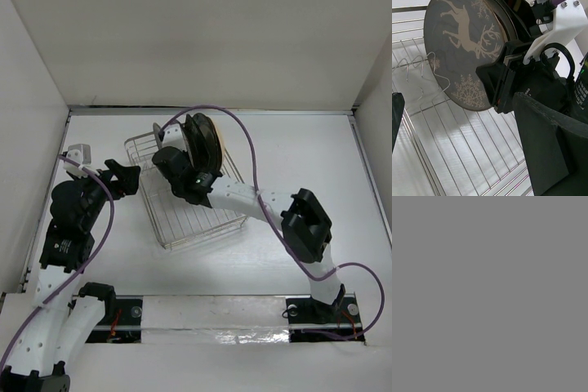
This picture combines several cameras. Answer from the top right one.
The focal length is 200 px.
Robot, how far are your fingertips from the grey plate located at column 459, row 45?
A) 10 centimeters
B) 46 centimeters
C) 4 centimeters
D) 21 centimeters
=> D) 21 centimeters
